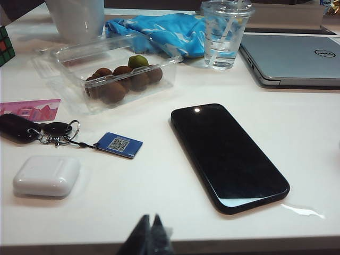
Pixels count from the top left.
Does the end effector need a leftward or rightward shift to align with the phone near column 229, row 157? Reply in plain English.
It's right for the phone near column 229, row 157.
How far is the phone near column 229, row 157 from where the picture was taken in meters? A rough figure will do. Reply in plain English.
The phone near column 229, row 157 sits about 0.27 m away.
